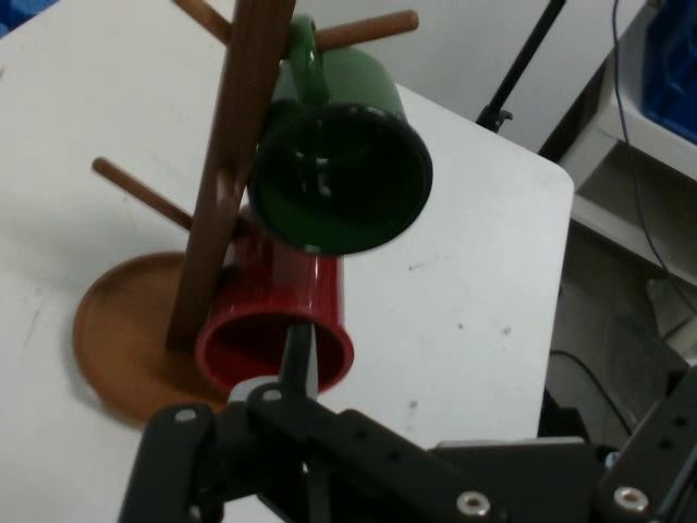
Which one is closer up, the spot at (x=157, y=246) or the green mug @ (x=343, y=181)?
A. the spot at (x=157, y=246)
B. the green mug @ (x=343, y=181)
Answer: B
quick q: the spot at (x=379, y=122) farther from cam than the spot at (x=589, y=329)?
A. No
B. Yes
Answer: A
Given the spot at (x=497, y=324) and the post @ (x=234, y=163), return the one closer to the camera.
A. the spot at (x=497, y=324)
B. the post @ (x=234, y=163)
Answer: B
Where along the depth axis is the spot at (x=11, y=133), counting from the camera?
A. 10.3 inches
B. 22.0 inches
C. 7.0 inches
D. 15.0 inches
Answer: B
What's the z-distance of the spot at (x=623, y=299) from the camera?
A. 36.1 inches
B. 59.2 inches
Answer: B
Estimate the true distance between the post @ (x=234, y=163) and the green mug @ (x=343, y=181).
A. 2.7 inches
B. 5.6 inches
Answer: A
